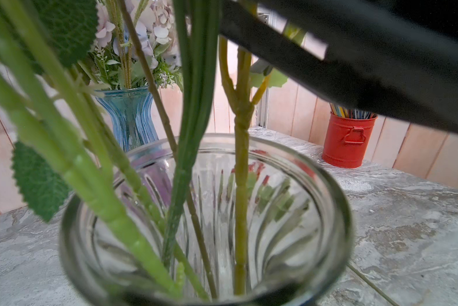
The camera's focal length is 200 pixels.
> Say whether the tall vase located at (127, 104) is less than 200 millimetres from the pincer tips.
No.
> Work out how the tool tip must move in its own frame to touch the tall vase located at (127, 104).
121 millimetres left / 28 millimetres up / 224 millimetres forward.
